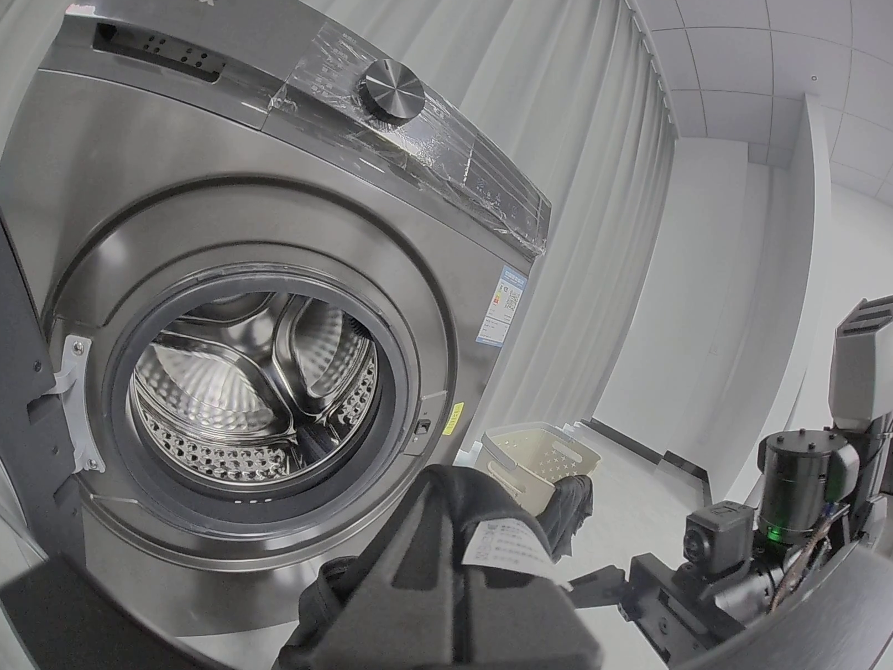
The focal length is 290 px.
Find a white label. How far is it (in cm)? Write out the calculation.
Pixel: (512, 282)
Opposite edges: (488, 344), (517, 271)
Apparent size = √((517 − 488)² + (344 − 271)²) = 79 px
Real size ≈ 11.6 cm
Distance from the camera = focal length × real size / apparent size = 290 × 11.6 / 79 = 42.6 cm
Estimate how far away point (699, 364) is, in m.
1.813
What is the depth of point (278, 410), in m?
0.547
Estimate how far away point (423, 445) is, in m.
0.409
